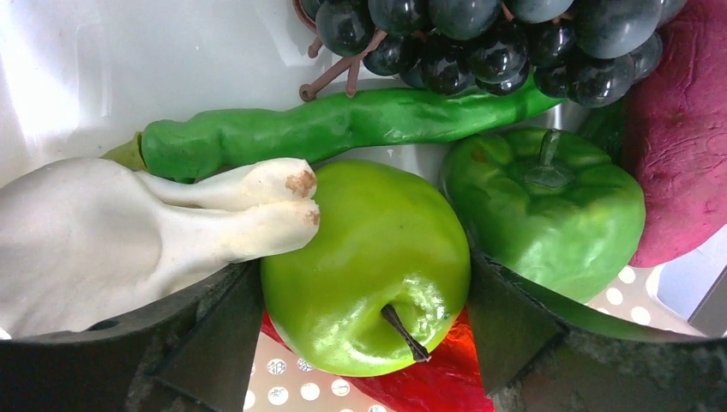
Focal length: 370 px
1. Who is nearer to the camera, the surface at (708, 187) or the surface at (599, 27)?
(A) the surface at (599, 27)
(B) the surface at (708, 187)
A
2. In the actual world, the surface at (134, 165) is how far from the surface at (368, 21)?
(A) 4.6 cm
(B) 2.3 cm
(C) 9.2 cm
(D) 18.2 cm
C
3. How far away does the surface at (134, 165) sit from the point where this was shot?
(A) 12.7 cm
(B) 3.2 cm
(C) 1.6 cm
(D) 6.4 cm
A
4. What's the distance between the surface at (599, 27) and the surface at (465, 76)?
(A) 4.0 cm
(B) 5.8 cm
A
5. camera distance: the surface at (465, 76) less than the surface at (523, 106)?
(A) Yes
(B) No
A
